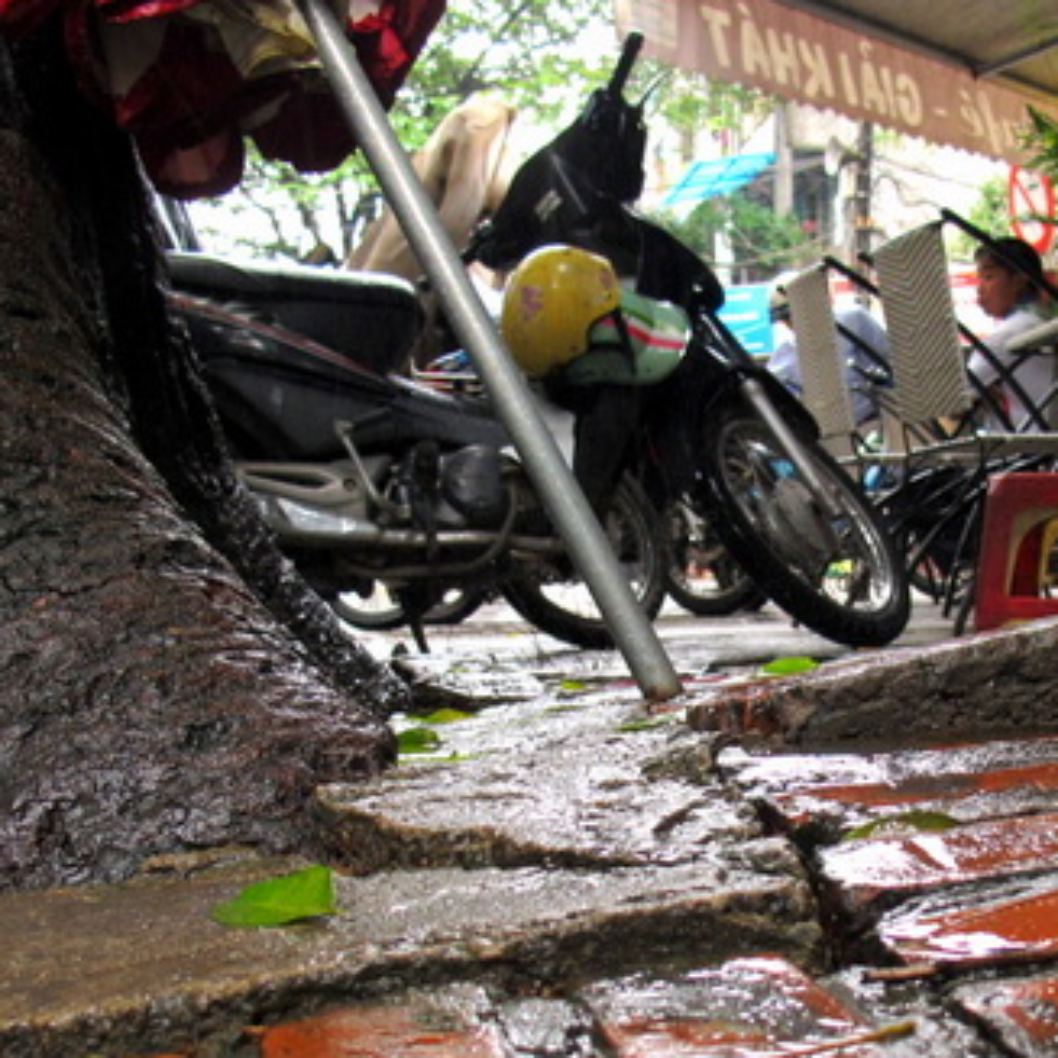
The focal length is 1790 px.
(1) Depth check: which is nearer the camera, the spot at pixel <778, 558> or the spot at pixel <30, 1056>? Answer in JSON.
Solution: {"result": "spot at pixel <30, 1056>"}
(2) Depth check: which is nearer the camera, the spot at pixel <21, 493> or the yellow helmet at <558, 305>? Answer in JSON.
Solution: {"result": "spot at pixel <21, 493>"}
(3) The motorcycle at <674, 376>: more than 7 m from the lens or not? Answer in JSON.
Solution: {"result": false}
